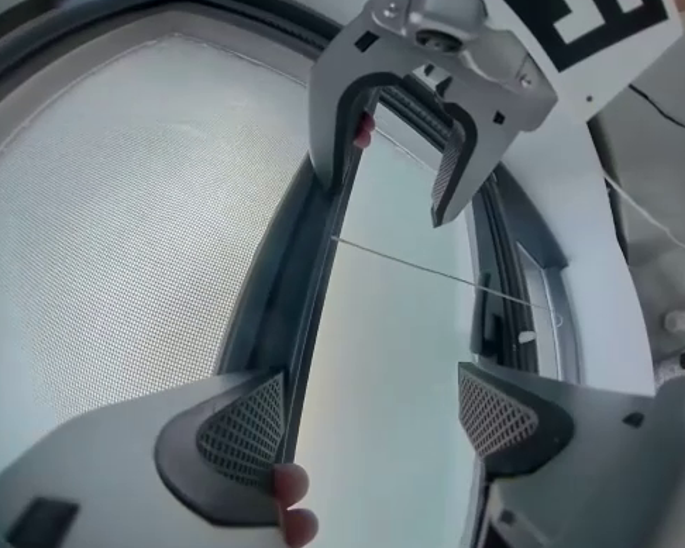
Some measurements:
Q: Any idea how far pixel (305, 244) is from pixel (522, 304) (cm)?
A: 36.7
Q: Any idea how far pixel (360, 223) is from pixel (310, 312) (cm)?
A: 18.6
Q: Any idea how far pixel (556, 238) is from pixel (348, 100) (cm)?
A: 91.7
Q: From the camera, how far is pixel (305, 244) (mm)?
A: 111
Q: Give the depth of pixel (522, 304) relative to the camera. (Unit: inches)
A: 11.1
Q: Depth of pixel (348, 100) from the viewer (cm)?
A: 9.6
